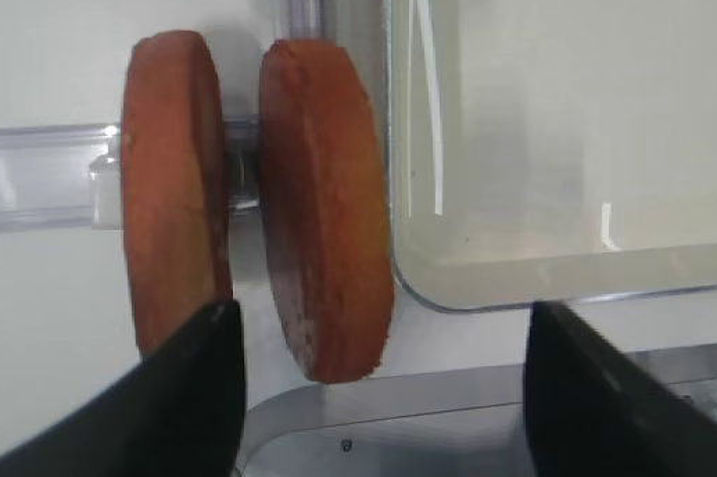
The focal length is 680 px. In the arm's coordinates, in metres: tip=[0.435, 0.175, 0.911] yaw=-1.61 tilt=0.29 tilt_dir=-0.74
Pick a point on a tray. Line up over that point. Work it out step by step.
Tray: pixel (606, 35)
Going straight down, the gripper lands at: (359, 277)
Error right in the picture ≈ 0.110 m
Error up in the picture ≈ 0.056 m
Picture right, in the arm's axes = (cos(yaw), sin(yaw)) = (cos(-1.61), sin(-1.61)) = (-0.039, -0.999)
Picture up, in the arm's axes = (-sin(yaw), cos(yaw)) = (0.999, -0.039)
Move = error right × picture right + error up × picture up = 0.110 × (-0.039, -0.999) + 0.056 × (0.999, -0.039) = (0.052, -0.112) m
Goal = tip + move = (0.435, 0.175) + (0.052, -0.112) = (0.487, 0.063) m
Distance to move = √(0.052² + (-0.112)²) = 0.123 m
Lined up before the move (within 0.02 m)? 0.123 ≥ 0.02, so no
